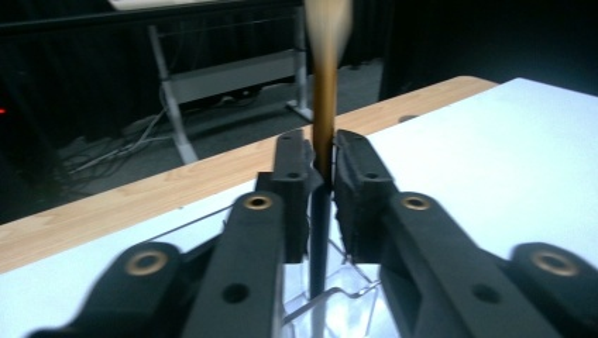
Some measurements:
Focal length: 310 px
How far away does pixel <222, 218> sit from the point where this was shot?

Around 10.9 inches.

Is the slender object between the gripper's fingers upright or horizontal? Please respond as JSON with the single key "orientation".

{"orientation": "upright"}

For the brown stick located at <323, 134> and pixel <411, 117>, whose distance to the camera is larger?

That's pixel <411, 117>.

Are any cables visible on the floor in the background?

Yes, on the left side.

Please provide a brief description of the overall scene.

A black gripper holds a slender, brush-like object with a pale tip, a golden-brown middle and a dark lower part above a white work surface with a wood-coloured edge. A metal wire structure is visible beneath the gripper. In the dim background, there are a table with metal legs, dark curtains and some cables on the floor.

